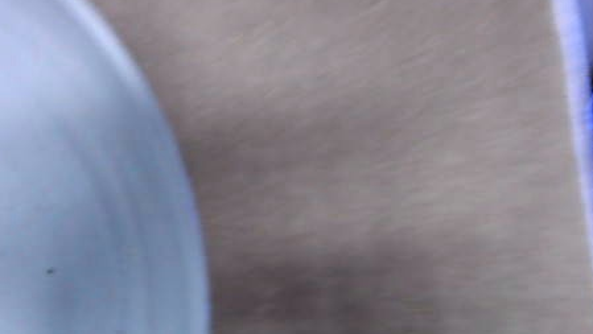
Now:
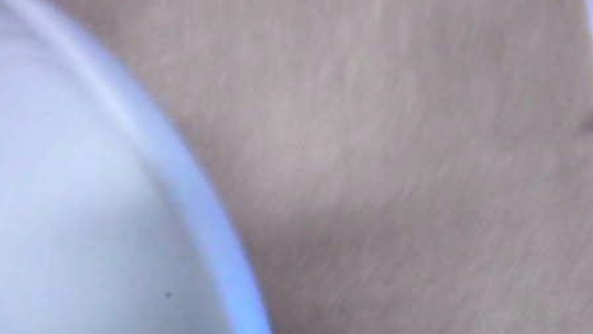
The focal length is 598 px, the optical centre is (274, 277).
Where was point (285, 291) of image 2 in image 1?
[231, 143]
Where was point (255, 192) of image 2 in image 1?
[194, 33]
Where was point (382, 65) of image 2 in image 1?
out of view
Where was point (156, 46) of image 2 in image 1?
out of view
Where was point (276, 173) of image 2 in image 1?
[216, 10]
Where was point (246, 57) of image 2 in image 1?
out of view
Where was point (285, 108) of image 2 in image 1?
out of view
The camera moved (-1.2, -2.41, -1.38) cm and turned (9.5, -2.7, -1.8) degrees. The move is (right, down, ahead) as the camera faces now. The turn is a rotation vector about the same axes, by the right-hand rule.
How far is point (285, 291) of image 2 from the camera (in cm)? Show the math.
In image 1: (231, 143)
Lens distortion: small
Without the rotation = (231, 143) rotated by (-9.5, 2.7, 1.8) degrees = (263, 244)
Disparity in y = 244 − 291 = -47 px
Pixels from centre = 244 − 277 = -33 px
Depth = (focal length × move down − pixels from centre × move ahead) ÷ disparity = (598 × (-2.41) − (-33) × (-1.38)) ÷ (-47) = (-1441.18 − 45.54) ÷ (-47) = -1486.72 ÷ (-47) = 31.6 cm
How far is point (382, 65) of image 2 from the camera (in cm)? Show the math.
In image 1: out of view, so can't triangulate
Depth ≈ 30.0 cm
